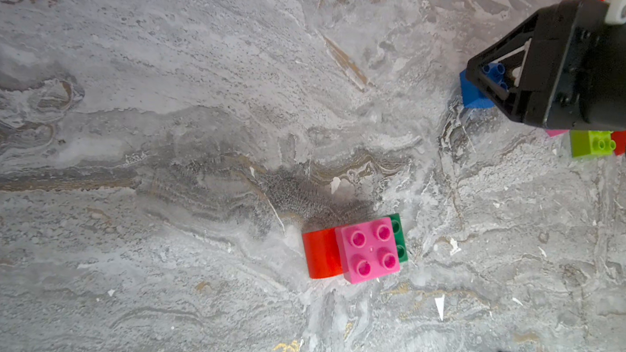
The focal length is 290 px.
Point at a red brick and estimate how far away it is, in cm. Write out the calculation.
Location: (321, 253)
Edge pixels: (318, 231), (327, 277)
Span in the image = sqrt((327 - 318)^2 + (277 - 231)^2) = 47 px
Physical span: about 3.1 cm
Distance = focal length * physical span / span in the image = 290 * 3.1 / 47 = 19.1 cm
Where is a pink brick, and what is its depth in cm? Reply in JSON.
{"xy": [368, 249], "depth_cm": 17.4}
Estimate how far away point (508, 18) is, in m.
0.297
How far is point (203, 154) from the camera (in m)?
0.202
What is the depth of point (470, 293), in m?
0.257
